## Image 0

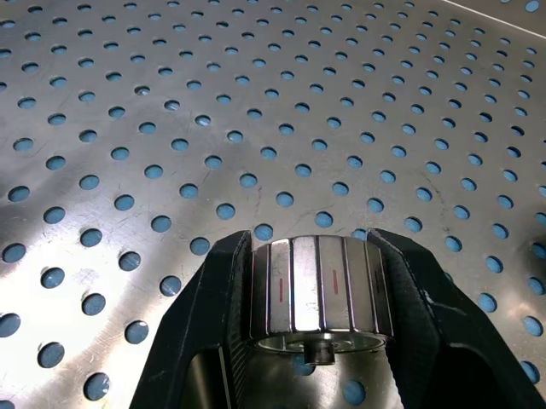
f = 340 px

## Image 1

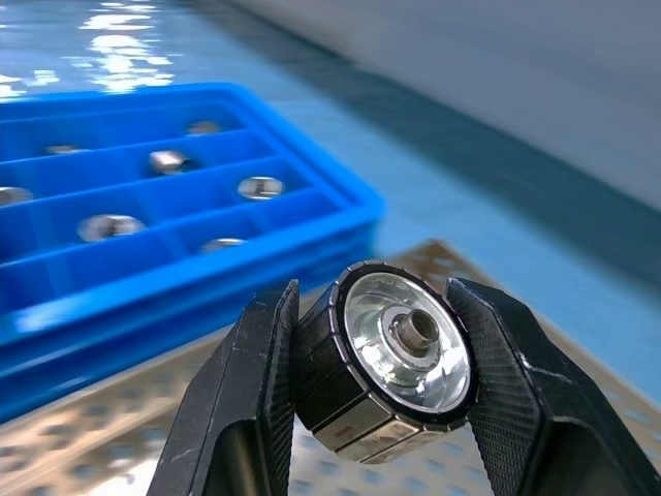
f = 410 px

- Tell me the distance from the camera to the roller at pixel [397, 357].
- The camera is 0.077 meters from the roller at pixel [397, 357].
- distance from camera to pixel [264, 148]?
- Approximately 0.330 meters.
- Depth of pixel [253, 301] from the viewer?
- It's about 0.083 meters away.
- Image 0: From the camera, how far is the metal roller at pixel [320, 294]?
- It's roughly 0.074 meters from the lens.
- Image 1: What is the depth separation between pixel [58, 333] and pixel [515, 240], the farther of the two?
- Pixel [515, 240] sits 0.188 meters further back.
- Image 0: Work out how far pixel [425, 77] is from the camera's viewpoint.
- That's 0.178 meters.
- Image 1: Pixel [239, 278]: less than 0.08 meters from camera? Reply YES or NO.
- NO
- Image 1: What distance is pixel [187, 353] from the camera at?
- Estimated at 0.188 meters.
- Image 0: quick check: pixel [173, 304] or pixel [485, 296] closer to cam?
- Pretty sure it's pixel [173, 304].
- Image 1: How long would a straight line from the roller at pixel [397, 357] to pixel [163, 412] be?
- My estimate is 0.151 meters.
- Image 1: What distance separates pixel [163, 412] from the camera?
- Roughly 0.186 meters.
